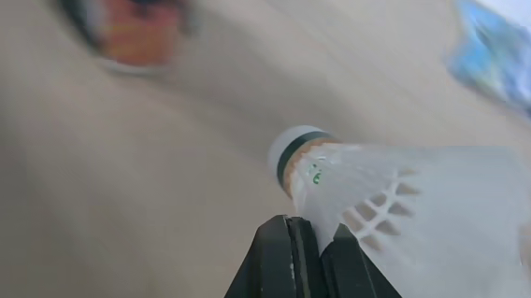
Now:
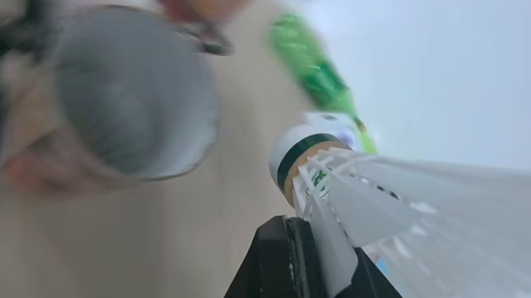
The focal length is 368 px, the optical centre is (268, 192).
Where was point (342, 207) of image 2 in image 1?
moved
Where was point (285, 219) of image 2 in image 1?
on the gripper
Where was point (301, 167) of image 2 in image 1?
moved
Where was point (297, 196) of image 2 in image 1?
moved
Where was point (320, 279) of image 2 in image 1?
on the gripper
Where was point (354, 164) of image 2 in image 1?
moved
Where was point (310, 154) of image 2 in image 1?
moved
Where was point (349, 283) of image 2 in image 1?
on the gripper
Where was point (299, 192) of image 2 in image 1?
moved
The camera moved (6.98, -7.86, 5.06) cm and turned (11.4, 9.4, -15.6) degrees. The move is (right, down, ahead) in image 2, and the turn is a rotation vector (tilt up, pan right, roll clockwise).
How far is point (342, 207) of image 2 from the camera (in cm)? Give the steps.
Match in image 1: it moved, so can't triangulate
Estimated depth: about 8.8 cm
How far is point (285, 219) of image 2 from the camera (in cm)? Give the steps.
Match in image 1: it moves with the camera, so can't triangulate
Estimated depth: about 8.3 cm
